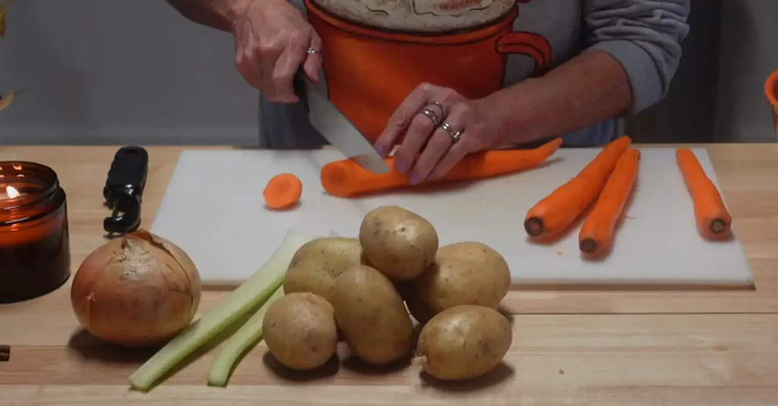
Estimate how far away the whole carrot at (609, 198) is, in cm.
99.9
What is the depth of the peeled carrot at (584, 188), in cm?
100.8
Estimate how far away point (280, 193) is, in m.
1.07
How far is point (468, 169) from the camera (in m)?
1.14
